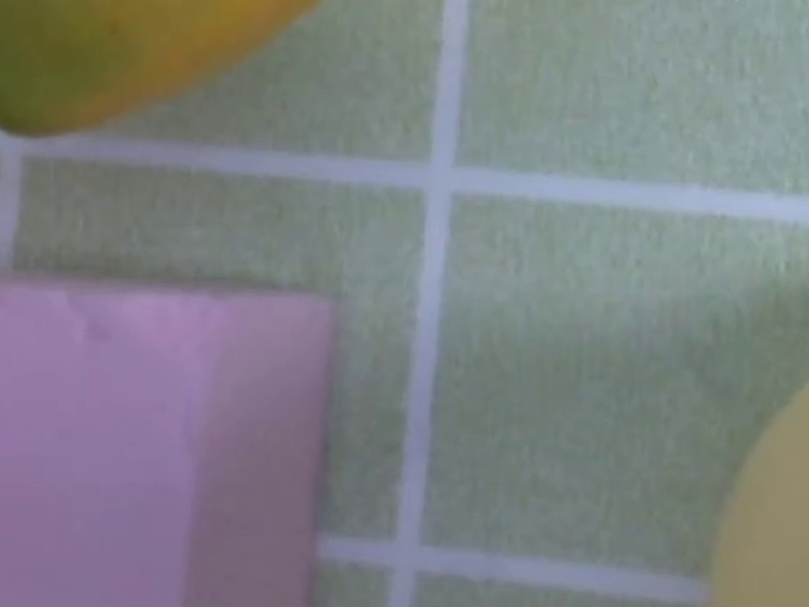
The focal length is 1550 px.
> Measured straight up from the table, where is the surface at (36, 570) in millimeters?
34 mm
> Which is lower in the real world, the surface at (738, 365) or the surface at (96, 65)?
the surface at (738, 365)
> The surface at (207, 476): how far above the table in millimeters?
31 mm
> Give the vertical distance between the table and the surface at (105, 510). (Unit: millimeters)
34 mm
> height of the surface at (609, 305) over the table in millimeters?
0 mm
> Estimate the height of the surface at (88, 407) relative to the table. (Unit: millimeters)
34 mm
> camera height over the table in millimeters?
159 mm
